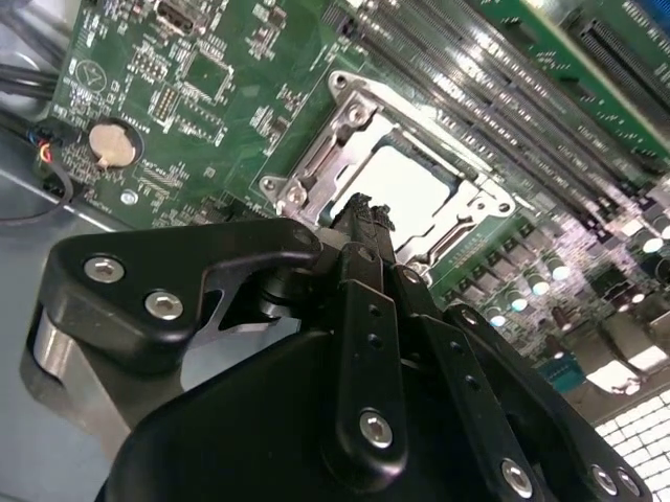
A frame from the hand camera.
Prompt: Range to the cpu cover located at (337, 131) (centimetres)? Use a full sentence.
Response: From the lens, the cpu cover located at (337, 131) is about 17.2 centimetres away.

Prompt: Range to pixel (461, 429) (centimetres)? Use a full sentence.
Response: From the lens, pixel (461, 429) is about 7.1 centimetres away.

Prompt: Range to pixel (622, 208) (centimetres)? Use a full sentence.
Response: From the lens, pixel (622, 208) is about 17.6 centimetres away.

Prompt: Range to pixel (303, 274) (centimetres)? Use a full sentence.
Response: From the lens, pixel (303, 274) is about 10.8 centimetres away.

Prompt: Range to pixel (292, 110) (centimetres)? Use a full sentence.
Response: From the lens, pixel (292, 110) is about 17.3 centimetres away.

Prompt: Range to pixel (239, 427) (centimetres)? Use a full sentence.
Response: From the lens, pixel (239, 427) is about 6.0 centimetres away.

